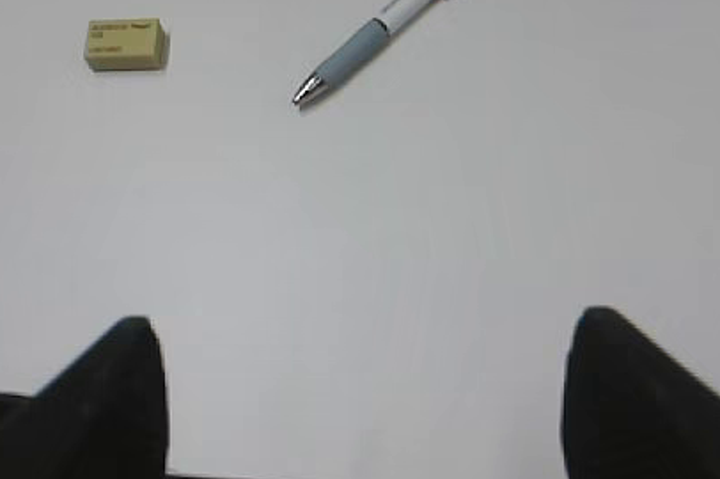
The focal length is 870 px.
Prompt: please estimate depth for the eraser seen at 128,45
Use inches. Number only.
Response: 15.2

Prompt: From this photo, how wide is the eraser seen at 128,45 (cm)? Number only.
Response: 2.3

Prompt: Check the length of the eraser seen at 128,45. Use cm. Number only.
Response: 3.5

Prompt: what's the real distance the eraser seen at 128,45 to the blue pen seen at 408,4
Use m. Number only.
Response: 0.126

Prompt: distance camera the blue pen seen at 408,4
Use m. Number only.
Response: 0.390

